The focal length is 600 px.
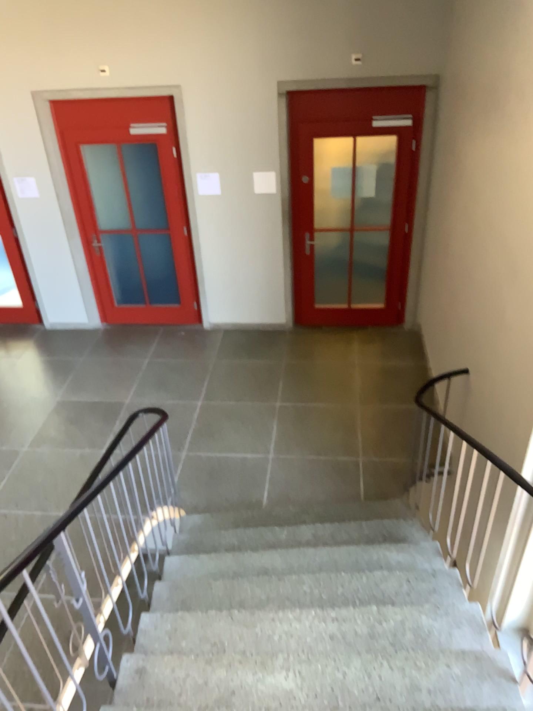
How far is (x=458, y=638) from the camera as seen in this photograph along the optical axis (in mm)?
2650

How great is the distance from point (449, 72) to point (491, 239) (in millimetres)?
2075

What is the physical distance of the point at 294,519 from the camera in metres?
4.10

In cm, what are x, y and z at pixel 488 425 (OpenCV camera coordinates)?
(133, 46, 356)

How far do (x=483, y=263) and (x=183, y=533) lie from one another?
2.59 metres

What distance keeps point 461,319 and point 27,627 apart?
3.32 meters

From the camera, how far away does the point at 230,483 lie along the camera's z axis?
459cm

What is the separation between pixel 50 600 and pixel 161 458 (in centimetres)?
107

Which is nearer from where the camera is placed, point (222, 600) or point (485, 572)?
point (222, 600)

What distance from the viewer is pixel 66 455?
494 cm

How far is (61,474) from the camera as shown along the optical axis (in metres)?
4.73

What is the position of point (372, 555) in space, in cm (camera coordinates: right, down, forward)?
(62, 121, 348)

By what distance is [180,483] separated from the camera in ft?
15.2

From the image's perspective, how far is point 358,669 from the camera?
248 centimetres

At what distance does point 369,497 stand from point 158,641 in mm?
2091

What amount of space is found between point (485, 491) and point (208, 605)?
64.6 inches

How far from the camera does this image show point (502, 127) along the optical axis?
3.31 metres

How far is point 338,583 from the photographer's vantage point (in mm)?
3139

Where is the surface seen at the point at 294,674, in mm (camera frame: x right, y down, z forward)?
(120, 1354, 2475)
